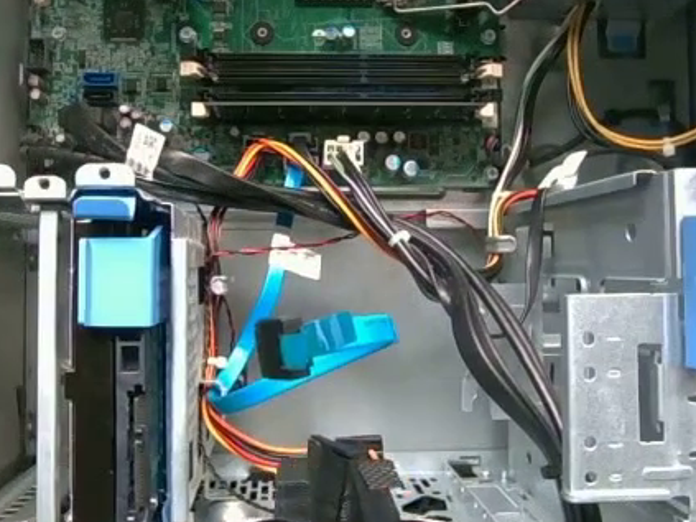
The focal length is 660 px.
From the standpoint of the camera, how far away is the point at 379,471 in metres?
0.152

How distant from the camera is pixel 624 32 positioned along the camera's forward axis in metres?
0.363

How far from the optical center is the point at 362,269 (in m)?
0.356

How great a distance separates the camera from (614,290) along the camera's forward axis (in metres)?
0.236

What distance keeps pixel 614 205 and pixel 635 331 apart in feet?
0.181

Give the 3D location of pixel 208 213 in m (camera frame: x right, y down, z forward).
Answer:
(-0.061, -0.021, 0.280)

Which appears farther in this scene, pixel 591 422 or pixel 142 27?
pixel 142 27

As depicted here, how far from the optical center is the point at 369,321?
22.9cm

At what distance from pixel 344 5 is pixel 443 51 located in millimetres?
57

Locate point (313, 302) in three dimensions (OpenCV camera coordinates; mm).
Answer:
(-19, 22, 353)

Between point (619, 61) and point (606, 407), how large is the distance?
23.5 cm

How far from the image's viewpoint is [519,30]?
35.7 centimetres

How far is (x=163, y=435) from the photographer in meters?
0.204

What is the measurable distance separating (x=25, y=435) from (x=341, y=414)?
6.49 inches

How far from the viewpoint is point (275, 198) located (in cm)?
27.4

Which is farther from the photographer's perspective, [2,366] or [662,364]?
[2,366]

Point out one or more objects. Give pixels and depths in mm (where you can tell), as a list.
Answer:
- blue data cable (311,348)
- disk (127,412): 192 mm
- black cable connector (334,471)
